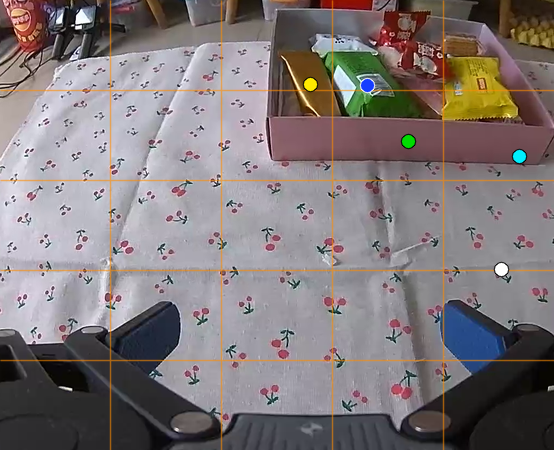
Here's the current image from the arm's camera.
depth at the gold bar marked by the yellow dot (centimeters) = 32.6
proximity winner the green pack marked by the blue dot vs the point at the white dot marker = point at the white dot marker
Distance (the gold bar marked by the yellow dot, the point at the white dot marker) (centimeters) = 21.3
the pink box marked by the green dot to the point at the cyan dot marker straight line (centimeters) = 11.0
